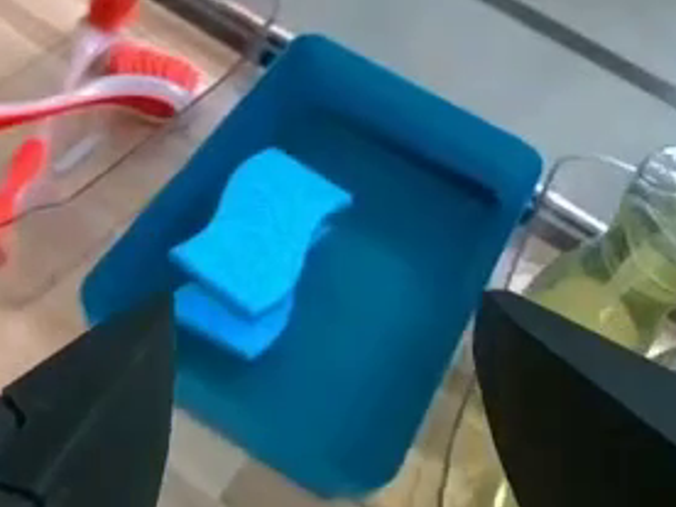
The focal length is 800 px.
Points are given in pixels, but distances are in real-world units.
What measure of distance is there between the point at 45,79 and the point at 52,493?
0.540 meters

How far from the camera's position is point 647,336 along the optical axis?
376mm

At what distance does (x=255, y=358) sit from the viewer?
0.477 m

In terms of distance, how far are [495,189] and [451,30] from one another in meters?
1.411

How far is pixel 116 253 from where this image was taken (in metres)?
0.423

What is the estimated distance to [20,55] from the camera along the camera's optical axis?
553mm

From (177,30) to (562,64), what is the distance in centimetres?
146.5

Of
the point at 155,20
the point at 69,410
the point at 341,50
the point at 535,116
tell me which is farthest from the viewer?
the point at 535,116

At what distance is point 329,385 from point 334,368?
0.011m

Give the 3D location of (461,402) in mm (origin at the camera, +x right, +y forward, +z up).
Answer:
(71, 486, -87)

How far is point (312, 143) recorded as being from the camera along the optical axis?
562mm

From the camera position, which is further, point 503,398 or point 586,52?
point 586,52

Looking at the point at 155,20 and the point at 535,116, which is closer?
the point at 155,20

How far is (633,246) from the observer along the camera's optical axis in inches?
13.76

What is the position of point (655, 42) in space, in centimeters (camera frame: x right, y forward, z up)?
(77.7, 199.1, 52.2)

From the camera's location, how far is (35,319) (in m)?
0.458

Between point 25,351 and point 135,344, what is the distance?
398 millimetres

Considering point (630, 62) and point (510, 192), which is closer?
point (510, 192)

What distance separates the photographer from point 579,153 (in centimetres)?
174.8

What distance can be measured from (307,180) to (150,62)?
0.134 m

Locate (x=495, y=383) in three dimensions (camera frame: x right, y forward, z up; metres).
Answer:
(0.019, 0.102, -0.016)

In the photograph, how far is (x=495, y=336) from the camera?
101mm

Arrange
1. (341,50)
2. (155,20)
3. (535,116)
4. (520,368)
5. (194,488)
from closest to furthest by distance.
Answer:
(520,368) < (194,488) < (341,50) < (155,20) < (535,116)
